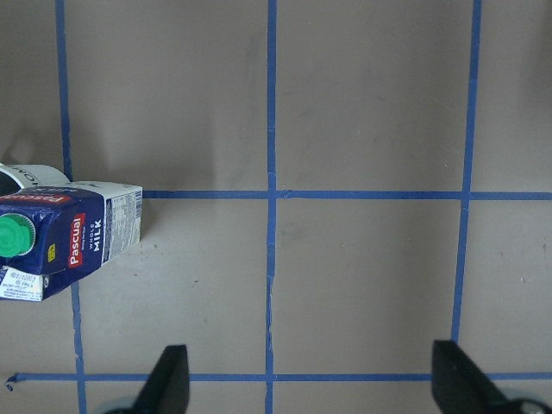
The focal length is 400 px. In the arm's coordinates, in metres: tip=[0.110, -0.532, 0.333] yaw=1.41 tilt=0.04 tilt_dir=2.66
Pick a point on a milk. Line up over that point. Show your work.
Milk: at (64, 246)
Where the gripper would land: (285, 233)
Error right in the image ≈ -0.181 m
Error up in the image ≈ 0.018 m (measured parallel to the ground, though from here the point appears below the landing spot)
Image right, in the arm's axes = (cos(yaw), sin(yaw)) = (cos(1.41), sin(1.41)) = (0.160, 0.987)
Image up, in the arm's axes = (-sin(yaw), cos(yaw)) = (-0.987, 0.160)
Move = error right × image right + error up × image up = -0.181 × (0.160, 0.987) + 0.018 × (-0.987, 0.160) = (-0.047, -0.176) m
Goal = tip + move = (0.110, -0.532) + (-0.047, -0.176) = (0.063, -0.708) m
Distance to move = √((-0.047)² + (-0.176)²) = 0.182 m
Lined up to begin with (within 0.02 m)? 0.182 ≥ 0.02, so no
